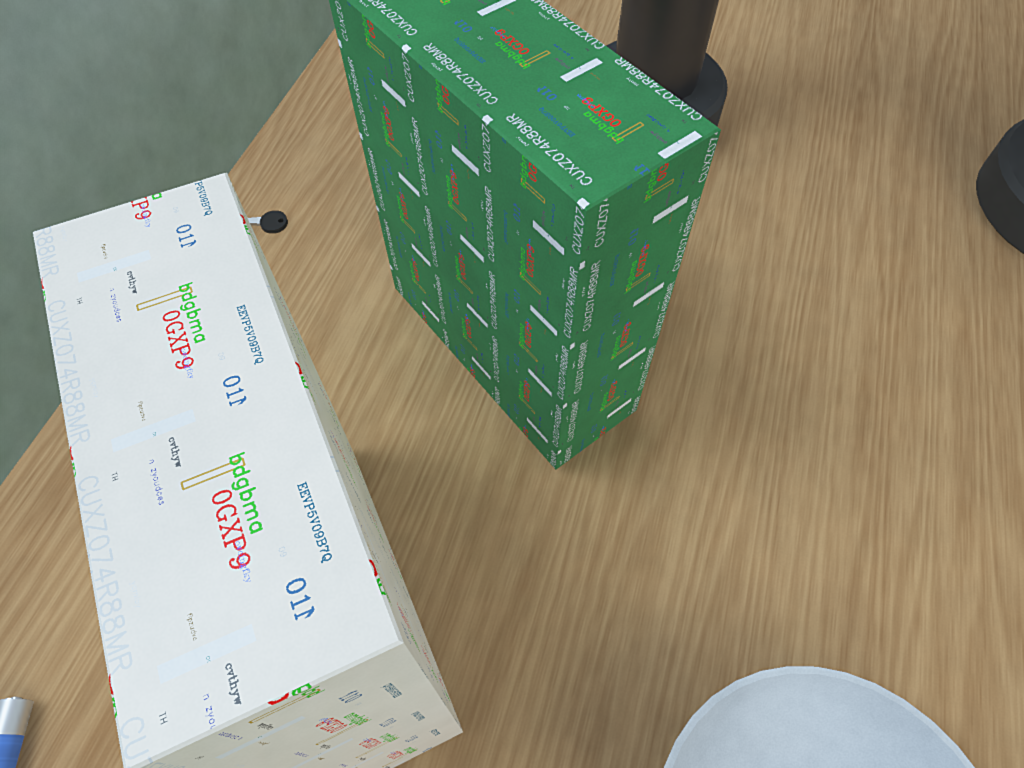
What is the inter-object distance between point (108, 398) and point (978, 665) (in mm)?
392

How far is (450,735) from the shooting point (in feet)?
1.059

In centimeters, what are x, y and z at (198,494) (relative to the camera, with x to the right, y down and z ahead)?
(-7.6, 2.7, 17.3)

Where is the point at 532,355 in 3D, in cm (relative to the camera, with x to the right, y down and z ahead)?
(1.0, -1.3, 33.4)

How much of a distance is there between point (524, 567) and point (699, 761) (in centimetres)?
11.9

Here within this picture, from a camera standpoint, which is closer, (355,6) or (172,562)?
(172,562)

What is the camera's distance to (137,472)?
0.578ft

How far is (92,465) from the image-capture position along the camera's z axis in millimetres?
177

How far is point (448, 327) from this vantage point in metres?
0.419

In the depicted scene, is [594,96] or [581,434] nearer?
[594,96]

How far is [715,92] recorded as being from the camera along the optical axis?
0.513 meters

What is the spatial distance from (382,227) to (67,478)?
0.739ft

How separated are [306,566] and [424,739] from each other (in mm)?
168

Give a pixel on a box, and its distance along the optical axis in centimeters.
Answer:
(526, 199), 25.6 centimeters

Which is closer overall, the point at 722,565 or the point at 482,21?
the point at 482,21

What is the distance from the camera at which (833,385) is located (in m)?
0.429

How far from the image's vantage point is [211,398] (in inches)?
7.36

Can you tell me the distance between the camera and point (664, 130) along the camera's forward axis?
0.246 metres
